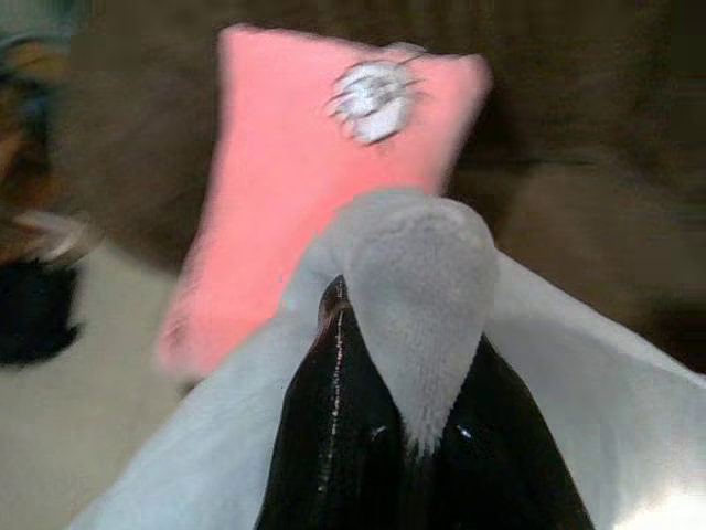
Q: Checking: how far is the spot at (217, 75) from my camera right now?
A. 19 inches
B. 40 inches
A: A.
Q: Quick one: depth of the spot at (211, 445)?
A. 2 inches
B. 3 inches
A: B.
Q: The spot at (214, 246) or the spot at (223, 464): which one is farther away from the camera?
A. the spot at (223, 464)
B. the spot at (214, 246)
A: B.
Q: I want to know how far the spot at (228, 29) is from the camera.
A. 10 inches
B. 18 inches
A: B.
Q: Now find how far the spot at (211, 445) is from the spot at (202, 364).
A. 14 inches
B. 7 inches
A: A.
Q: Estimate the depth separation of the spot at (202, 364) relative to the spot at (522, 395).
A. 9 inches
B. 14 inches
A: B.
Q: What is the true 3D distance from the spot at (223, 464) to the spot at (522, 395)?
A. 10 inches
B. 2 inches
C. 5 inches
D. 1 inch
A: B.
Q: Taking depth into account, what's the distance between the spot at (228, 29) and the spot at (214, 246)?
A. 9 inches
B. 15 inches
A: A.
